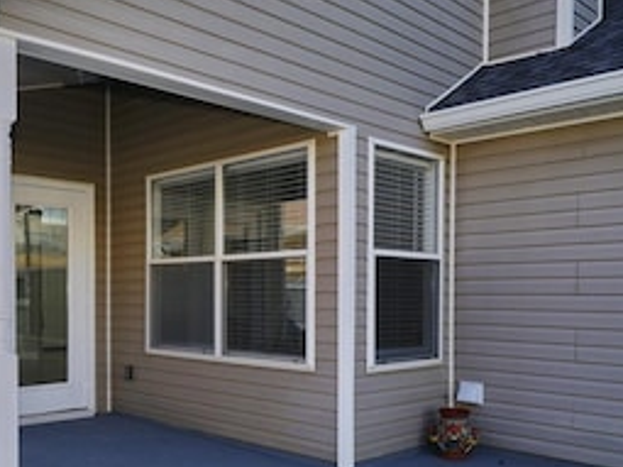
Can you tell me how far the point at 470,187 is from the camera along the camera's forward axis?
5554 millimetres

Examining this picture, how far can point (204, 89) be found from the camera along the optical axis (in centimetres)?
371

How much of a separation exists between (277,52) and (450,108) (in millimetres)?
1652

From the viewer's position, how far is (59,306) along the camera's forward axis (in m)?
5.69

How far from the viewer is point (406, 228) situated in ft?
17.3

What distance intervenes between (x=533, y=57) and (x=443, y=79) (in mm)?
759

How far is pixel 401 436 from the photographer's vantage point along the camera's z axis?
498 centimetres

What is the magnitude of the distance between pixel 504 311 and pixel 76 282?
3.63 m

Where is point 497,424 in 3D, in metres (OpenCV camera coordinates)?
(1.36, 1.48, 5.30)

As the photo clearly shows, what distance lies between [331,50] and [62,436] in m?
3.53

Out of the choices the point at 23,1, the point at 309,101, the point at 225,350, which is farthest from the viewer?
the point at 225,350

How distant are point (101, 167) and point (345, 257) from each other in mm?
2783

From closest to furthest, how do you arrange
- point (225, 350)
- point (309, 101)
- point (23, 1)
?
point (23, 1) < point (309, 101) < point (225, 350)

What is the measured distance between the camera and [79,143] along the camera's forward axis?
5917 mm

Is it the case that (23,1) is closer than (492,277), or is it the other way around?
(23,1)

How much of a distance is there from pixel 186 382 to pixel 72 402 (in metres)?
1.22

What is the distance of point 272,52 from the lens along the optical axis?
13.5 ft

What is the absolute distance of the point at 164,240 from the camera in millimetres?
5688

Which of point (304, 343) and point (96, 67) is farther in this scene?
point (304, 343)

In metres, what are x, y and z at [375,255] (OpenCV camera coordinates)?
(0.41, 0.17, 4.87)

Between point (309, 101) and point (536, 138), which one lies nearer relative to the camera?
point (309, 101)

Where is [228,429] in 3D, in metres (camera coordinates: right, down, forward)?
(-0.68, 1.56, 5.10)

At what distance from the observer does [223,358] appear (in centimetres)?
515
